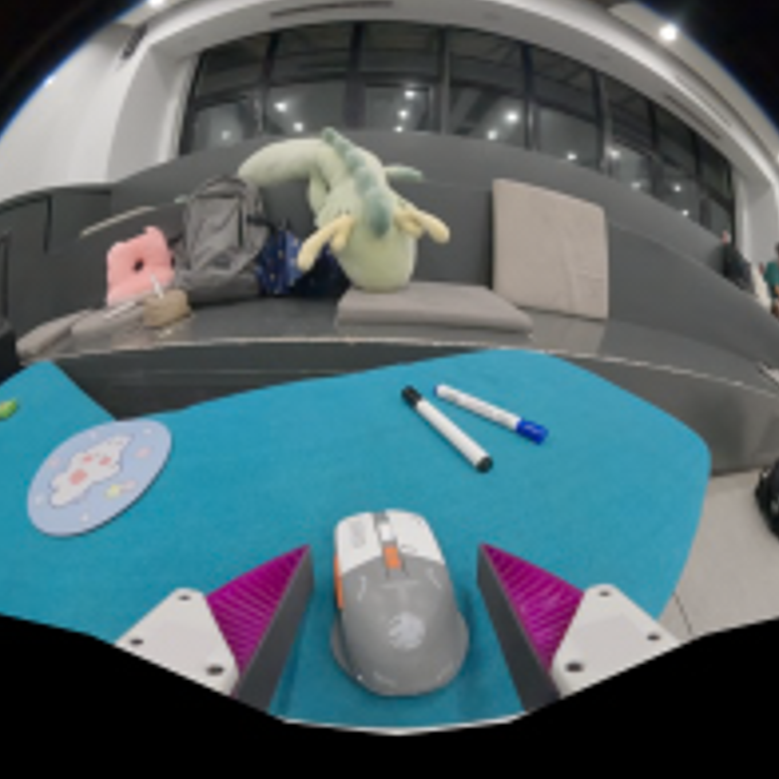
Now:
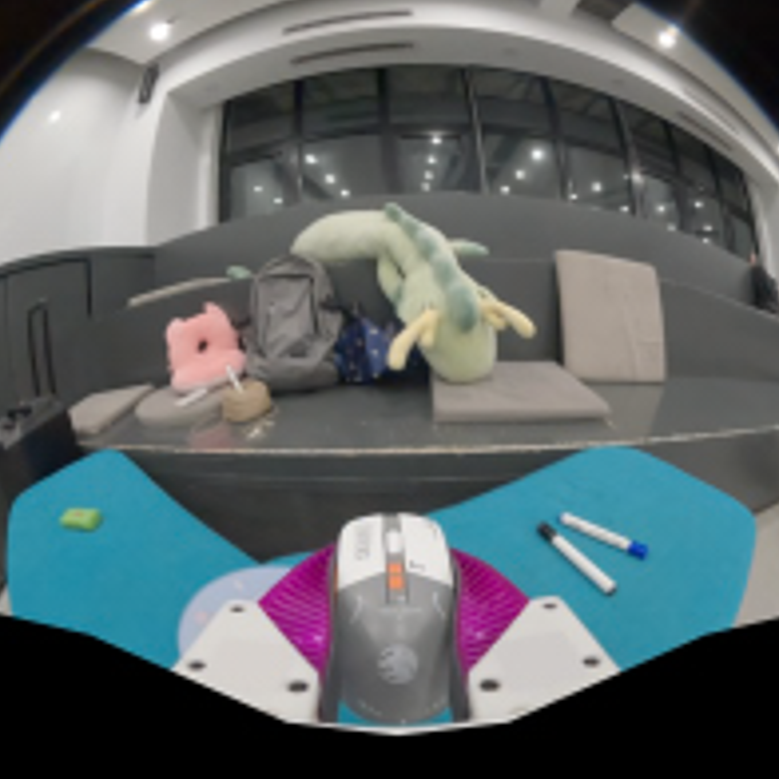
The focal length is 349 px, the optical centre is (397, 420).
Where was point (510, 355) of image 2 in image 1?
[437, 276]
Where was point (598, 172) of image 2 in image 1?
[569, 137]
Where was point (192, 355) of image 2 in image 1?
[128, 274]
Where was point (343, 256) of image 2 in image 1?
[278, 177]
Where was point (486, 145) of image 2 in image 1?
[458, 100]
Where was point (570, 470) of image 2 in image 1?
[467, 360]
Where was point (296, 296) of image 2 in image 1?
[226, 212]
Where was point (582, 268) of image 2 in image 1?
[521, 198]
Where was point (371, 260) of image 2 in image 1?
[303, 180]
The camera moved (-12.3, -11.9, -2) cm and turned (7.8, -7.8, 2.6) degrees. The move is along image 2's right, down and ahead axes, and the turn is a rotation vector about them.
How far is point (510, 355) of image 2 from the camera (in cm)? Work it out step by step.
Match in image 1: (437, 276)
Lens distortion: too large to triangulate
Depth ≈ 117.7 cm
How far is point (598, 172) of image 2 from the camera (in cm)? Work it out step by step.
Match in image 1: (569, 137)
Lens distortion: too large to triangulate
Depth ≈ 202.4 cm
